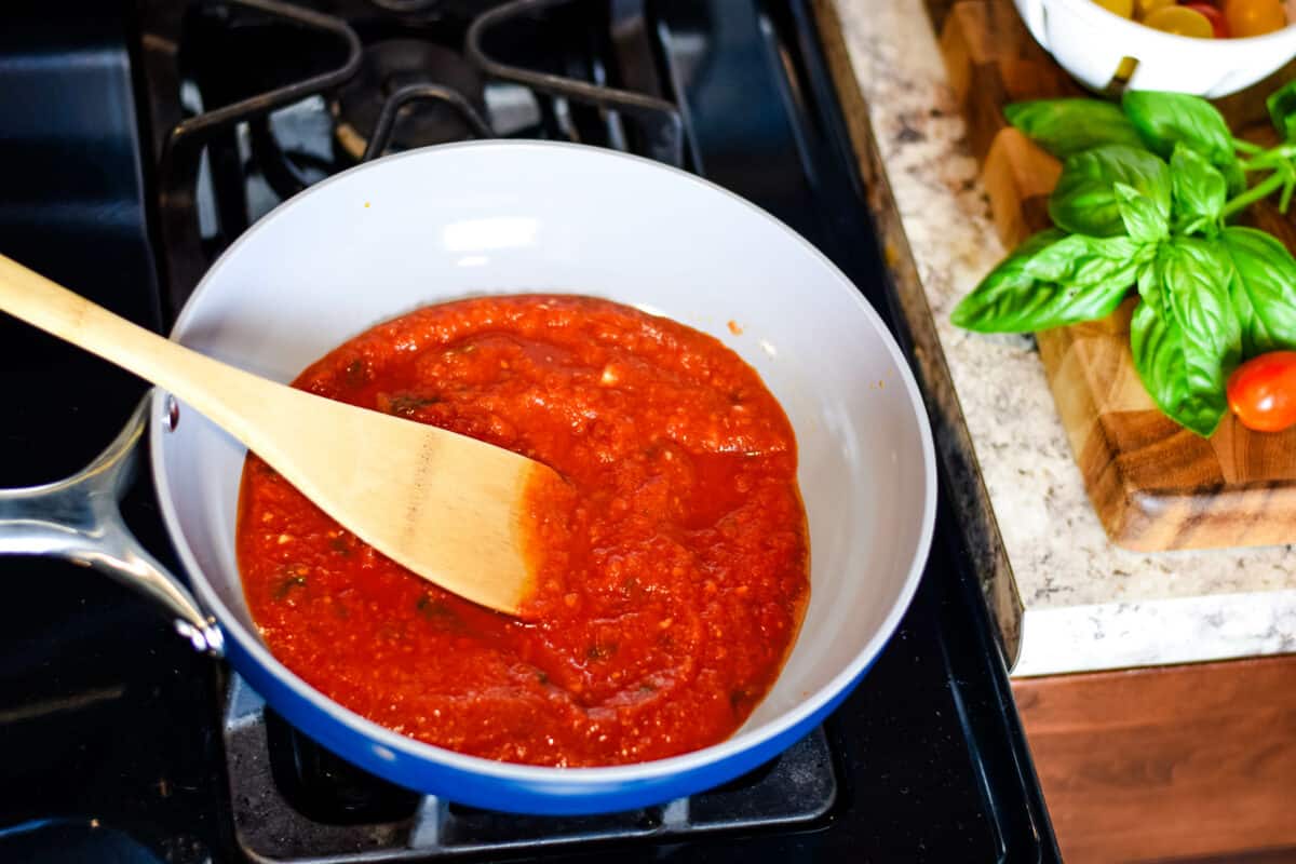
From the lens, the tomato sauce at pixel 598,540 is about 70.1 cm away.
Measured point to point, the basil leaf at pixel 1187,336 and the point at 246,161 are 37.3 cm apart.
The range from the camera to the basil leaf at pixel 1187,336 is 73.7 cm.
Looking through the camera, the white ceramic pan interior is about 78.4 cm away.
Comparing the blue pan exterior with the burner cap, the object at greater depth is the burner cap.
